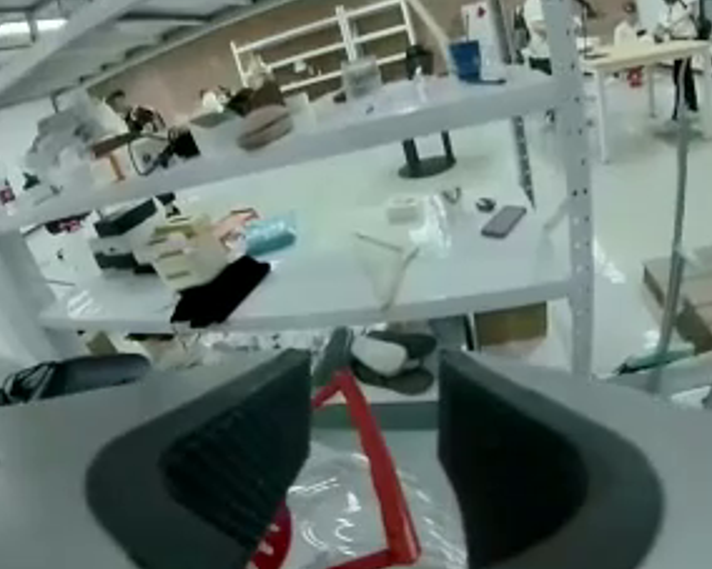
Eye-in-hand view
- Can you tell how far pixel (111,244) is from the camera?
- approx. 145.6 cm
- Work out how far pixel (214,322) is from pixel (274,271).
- approx. 24.2 cm
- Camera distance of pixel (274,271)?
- approx. 116.9 cm
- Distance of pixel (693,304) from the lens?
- approx. 104.2 cm
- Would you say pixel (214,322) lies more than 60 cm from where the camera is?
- yes
